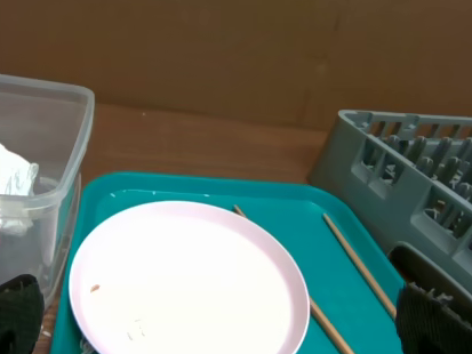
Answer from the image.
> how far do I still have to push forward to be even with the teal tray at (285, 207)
About 11.9 inches.
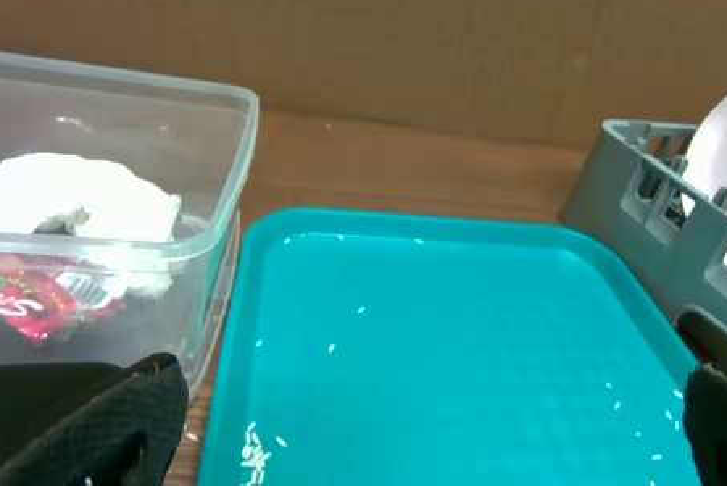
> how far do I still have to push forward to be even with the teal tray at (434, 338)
About 7.5 inches.
